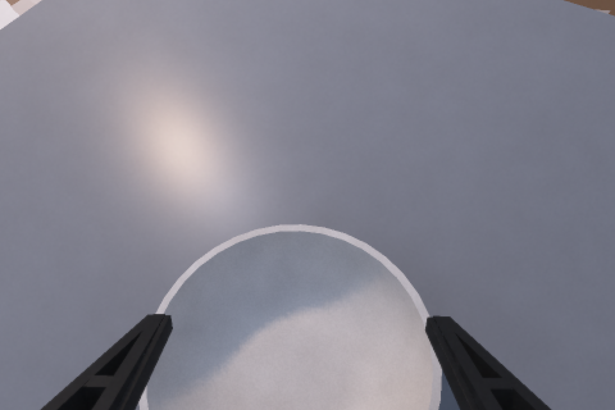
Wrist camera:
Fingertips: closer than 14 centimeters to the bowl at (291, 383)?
yes

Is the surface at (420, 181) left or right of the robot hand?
To bring the tool in line with the surface at (420, 181), nudge it right.

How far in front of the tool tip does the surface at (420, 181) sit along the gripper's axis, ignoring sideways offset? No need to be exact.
For the fingertips to be even with the surface at (420, 181), the arm must advance 10 centimeters.

